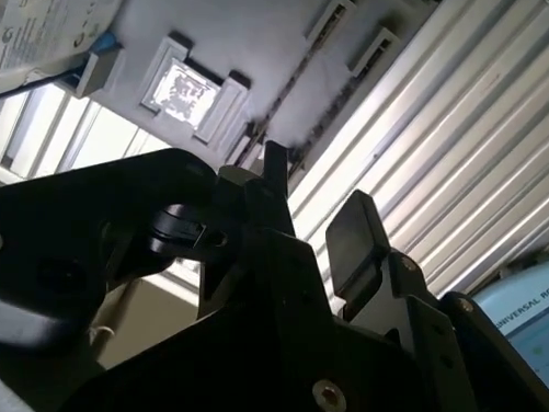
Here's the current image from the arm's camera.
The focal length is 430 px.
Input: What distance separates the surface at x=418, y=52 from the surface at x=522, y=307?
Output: approximately 9 inches
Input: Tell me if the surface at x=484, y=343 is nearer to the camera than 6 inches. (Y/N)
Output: Y
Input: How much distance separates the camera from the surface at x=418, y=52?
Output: approximately 12 inches
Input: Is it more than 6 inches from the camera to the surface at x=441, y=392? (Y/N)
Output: N
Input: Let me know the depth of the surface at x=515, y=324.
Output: approximately 15 inches
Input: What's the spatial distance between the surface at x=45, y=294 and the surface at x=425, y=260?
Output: approximately 14 inches
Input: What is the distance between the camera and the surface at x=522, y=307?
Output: approximately 14 inches
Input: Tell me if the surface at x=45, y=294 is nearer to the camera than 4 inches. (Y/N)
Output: Y
